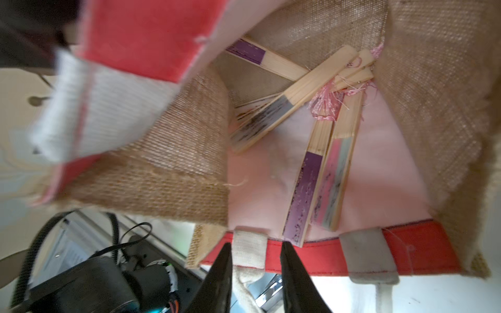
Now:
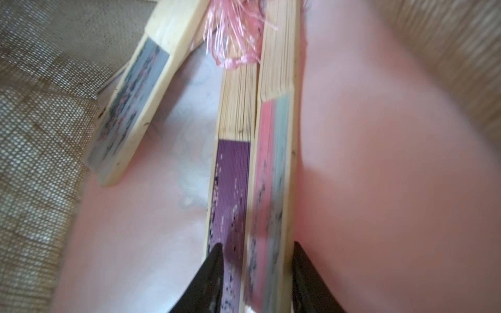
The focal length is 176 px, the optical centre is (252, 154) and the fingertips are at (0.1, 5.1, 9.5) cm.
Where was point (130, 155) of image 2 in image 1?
[253, 143]
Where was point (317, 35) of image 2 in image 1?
[367, 118]
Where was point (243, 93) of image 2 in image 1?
[323, 133]
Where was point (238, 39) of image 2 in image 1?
[327, 108]
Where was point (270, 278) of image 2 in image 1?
[329, 209]
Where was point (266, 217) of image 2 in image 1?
[329, 186]
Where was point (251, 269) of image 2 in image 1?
[317, 208]
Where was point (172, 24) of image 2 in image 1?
[299, 93]
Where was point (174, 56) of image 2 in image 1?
[295, 107]
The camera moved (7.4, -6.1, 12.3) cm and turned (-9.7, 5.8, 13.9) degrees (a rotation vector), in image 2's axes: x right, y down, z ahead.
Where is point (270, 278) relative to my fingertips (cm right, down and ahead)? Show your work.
Match in image 1: (329, 209)
Lens distortion: small
With the camera's turn undone = (329, 209) rotated by (9.7, -5.8, -13.9) degrees = (314, 160)
Parallax in y = 160 - 278 = -118 px
Pixels from centre = 160 - 154 = 6 px
Depth = (focal length * move down - pixels from centre * move ahead) / parallax = (176 * (-6.1) - 6 * 12.3) / (-118) = (-1073.6 - 73.8) / (-118) = -1147.4 / (-118) = 9.7 cm
Right of the camera ≈ 1.0 cm
Down from the camera ≈ 6.4 cm
From the fingertips = (right, down, depth) - fingertips = (1.0, 6.4, 9.7) - (0.1, 5.1, 9.5) = (0.9, 1.3, 0.2) cm
Between the fingers? maybe
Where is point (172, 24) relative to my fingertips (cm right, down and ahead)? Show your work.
Match in image 1: (299, 93)
Lens distortion: small
With the camera's turn undone = (299, 93) rotated by (9.7, -5.8, -13.9) degrees = (263, 51)
Parallax in x = 263 - 172 = 91 px
Pixels from centre = 263 - 252 = 11 px
Depth = (focal length * move right - pixels from centre * move ahead) / parallax = (176 * 7.4 - 11 * 12.3) / 91 = (1302.4 - 135.3) / 91 = 1167.1 / 91 = 12.8 cm
Right of the camera ≈ -5.9 cm
Down from the camera ≈ -8.9 cm
From the fingertips = (right, down, depth) - fingertips = (-5.9, -8.9, 12.8) - (0.1, 5.1, 9.5) = (-6.0, -14.0, 3.3) cm
Between the fingers? no
